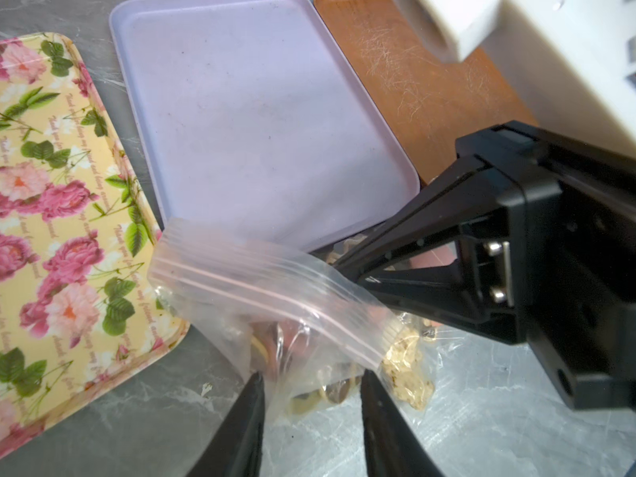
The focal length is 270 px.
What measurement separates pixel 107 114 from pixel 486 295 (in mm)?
311

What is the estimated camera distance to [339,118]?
0.277 metres

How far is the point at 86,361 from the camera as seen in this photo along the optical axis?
0.166 metres

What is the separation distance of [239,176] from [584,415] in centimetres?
33.4

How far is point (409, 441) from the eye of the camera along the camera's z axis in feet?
0.208

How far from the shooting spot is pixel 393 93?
1.000 ft

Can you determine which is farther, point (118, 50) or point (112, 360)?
point (118, 50)

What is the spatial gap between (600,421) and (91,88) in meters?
0.492

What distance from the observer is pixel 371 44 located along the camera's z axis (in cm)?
33.0

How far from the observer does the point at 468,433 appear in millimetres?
194

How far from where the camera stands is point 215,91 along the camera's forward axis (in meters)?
0.261

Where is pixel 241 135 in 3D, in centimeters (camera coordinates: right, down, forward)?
(-7.2, -9.1, 24.8)

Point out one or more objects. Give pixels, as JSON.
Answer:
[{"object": "ziploc bag", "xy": [256, 285]}]

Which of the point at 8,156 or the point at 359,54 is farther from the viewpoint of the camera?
the point at 359,54

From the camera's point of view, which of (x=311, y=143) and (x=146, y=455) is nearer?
(x=146, y=455)

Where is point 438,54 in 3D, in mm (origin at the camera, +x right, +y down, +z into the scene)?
(39, -55, 85)

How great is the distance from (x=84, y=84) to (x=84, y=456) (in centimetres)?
27.1

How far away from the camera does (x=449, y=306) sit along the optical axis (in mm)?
119
